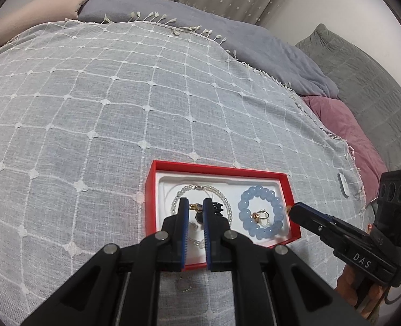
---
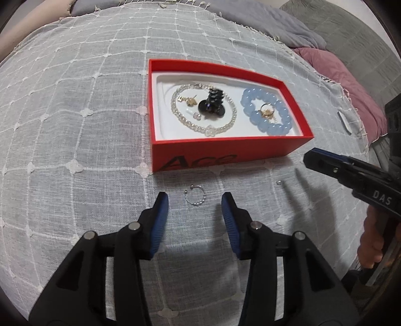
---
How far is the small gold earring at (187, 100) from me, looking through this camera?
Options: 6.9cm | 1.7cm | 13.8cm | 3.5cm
13.8cm
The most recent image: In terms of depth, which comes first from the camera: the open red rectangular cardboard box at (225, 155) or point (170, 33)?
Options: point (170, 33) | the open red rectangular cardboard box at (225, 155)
the open red rectangular cardboard box at (225, 155)
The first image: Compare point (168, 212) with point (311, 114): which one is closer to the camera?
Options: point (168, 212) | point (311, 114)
point (168, 212)
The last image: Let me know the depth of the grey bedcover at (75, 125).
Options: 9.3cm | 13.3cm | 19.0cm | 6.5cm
13.3cm
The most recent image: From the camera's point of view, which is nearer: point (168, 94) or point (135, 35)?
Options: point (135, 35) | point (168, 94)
point (168, 94)
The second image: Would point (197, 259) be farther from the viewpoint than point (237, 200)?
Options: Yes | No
No
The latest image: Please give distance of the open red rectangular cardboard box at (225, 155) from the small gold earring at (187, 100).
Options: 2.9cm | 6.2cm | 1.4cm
6.2cm
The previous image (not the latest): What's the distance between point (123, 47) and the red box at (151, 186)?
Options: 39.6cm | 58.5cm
39.6cm
